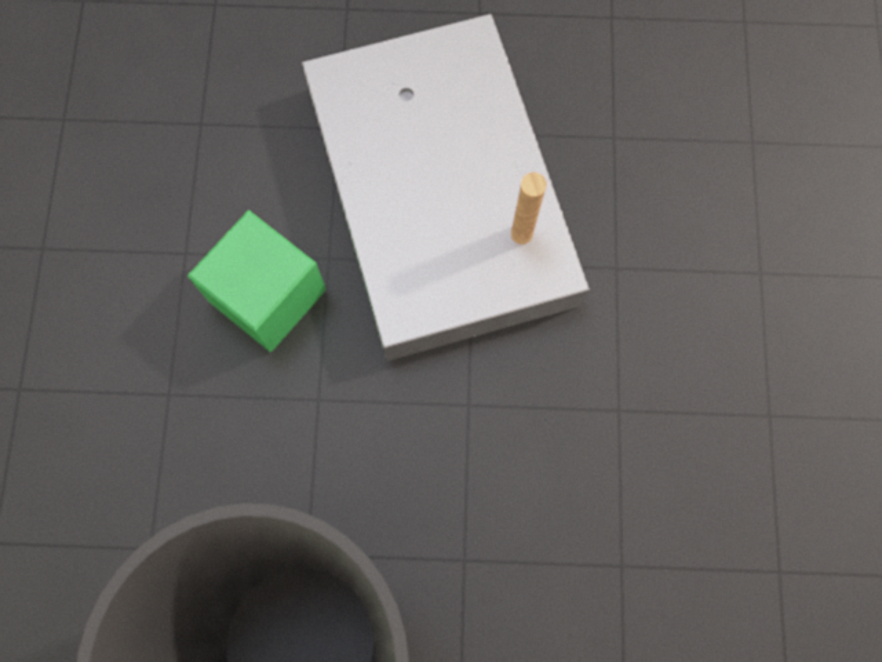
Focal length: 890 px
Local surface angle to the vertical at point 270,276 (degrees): 90°
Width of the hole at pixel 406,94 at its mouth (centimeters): 0.6 centimeters
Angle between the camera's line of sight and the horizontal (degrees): 75°
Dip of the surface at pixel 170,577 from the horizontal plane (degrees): 83°
